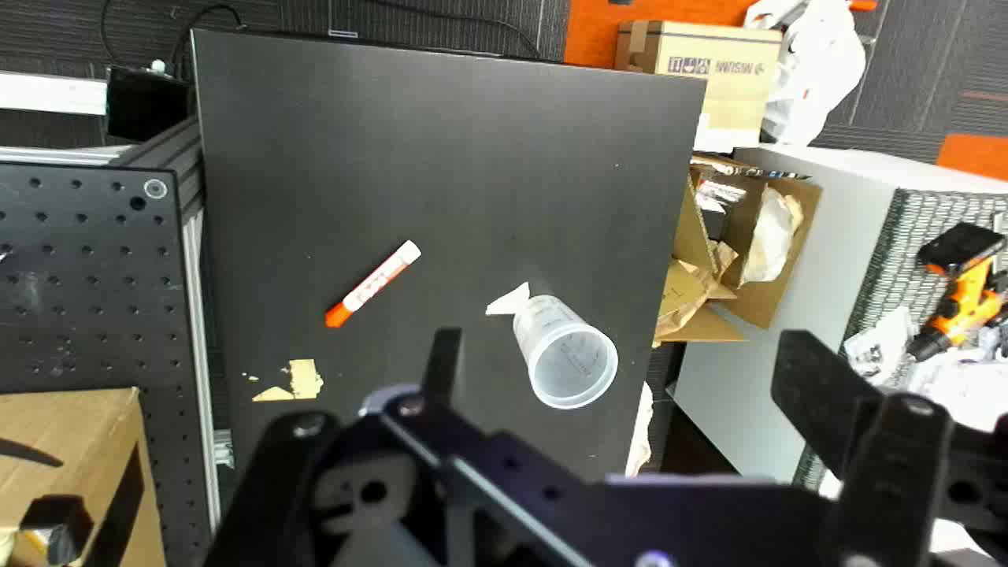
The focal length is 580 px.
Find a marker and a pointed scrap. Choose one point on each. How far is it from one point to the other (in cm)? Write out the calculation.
Marker: pixel (372, 284), depth: about 60.5 cm
Pointed scrap: pixel (509, 302), depth: about 66.7 cm
Difference in the image plane: about 14.5 cm
Depth difference = 66.7 - 60.5 = 6.2 cm
Straight-line distance = sqrt(difference in the image plane^2 + depth difference^2) = sqrt(14.5^2 + 6.2^2) = 15.8 cm
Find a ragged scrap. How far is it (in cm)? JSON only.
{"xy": [305, 380], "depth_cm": 63.7}
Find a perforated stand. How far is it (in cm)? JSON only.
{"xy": [95, 264], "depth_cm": 44.7}
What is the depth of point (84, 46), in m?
1.046
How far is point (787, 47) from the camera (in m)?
1.306
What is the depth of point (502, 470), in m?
0.090
